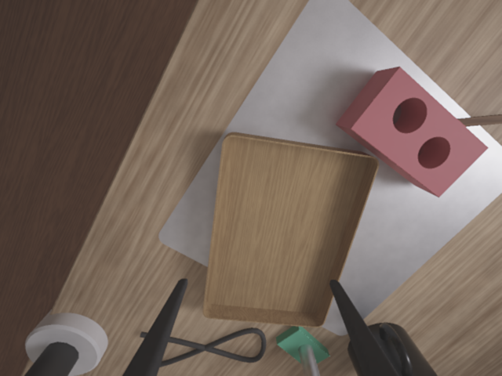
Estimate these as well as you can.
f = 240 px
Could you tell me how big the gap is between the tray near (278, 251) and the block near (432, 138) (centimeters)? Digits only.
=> 0.4
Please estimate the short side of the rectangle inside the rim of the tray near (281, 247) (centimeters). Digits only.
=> 14.7
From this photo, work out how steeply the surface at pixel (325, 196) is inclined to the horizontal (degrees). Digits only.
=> 0
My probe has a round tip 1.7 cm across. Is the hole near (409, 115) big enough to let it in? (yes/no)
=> Yes
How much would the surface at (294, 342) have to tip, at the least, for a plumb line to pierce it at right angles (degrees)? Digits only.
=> 0
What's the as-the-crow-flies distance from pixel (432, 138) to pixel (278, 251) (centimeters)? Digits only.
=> 19.3
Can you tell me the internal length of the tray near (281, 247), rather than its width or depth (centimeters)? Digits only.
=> 21.6
